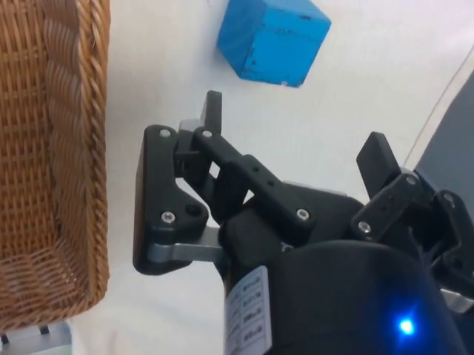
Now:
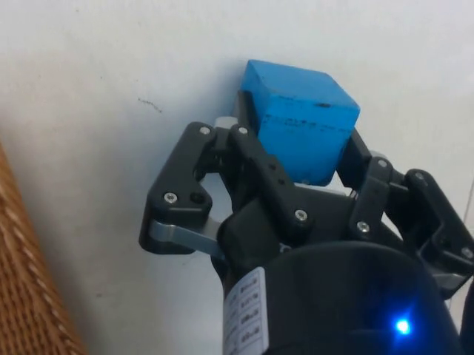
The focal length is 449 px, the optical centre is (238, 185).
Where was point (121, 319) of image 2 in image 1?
[115, 198]
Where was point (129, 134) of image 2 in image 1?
[177, 22]
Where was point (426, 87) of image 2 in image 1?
[415, 41]
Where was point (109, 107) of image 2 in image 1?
out of view
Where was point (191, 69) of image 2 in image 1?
out of view
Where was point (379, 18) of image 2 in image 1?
out of view
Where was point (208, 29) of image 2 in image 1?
out of view
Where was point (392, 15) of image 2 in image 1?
out of view
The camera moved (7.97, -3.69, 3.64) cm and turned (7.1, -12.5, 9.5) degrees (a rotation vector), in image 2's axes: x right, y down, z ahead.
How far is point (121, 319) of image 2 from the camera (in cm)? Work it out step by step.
Same point in image 1: (115, 198)
Lens distortion: small
Corrected for the turn = (115, 198) rotated by (-7.1, 12.5, -9.5) degrees = (223, 265)
Shift in x = 223 − 121 = 102 px
Pixels from centre = 223 − 238 = -15 px
Depth = (focal length × move right − pixels from centre × move ahead) / shift = (449 × 7.97 − (-15) × 3.64) / 102 = (3578.53 − (-54.6)) / 102 = 3633.13 / 102 = 35.6 cm
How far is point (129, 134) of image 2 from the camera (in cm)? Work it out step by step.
Same point in image 1: (177, 22)
Lens distortion: small
Corrected for the turn = (177, 22) rotated by (-7.1, 12.5, -9.5) degrees = (255, 88)
Shift in x = 255 − 129 = 126 px
Pixels from centre = 255 − 238 = 17 px
Depth = (focal length × move right − pixels from centre × move ahead) / shift = (449 × 7.97 − 17 × 3.64) / 126 = (3578.53 − 61.88) / 126 = 3516.65 / 126 = 27.9 cm
